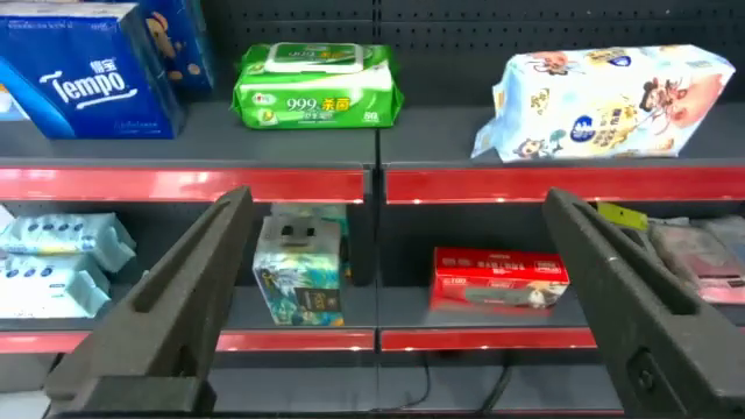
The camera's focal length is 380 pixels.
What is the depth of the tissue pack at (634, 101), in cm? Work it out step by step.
Actual span ≈ 22.2 cm
Edge pixels: (494, 106), (716, 99)
Apparent span = √((716 - 494)² + (106 - 99)²) = 222 px
Distance = focal length · actual span / apparent span = 380 · 22.2 / 222 = 38.0 cm
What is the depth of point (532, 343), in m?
0.761
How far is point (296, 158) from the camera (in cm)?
44.2
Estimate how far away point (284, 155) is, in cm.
44.6
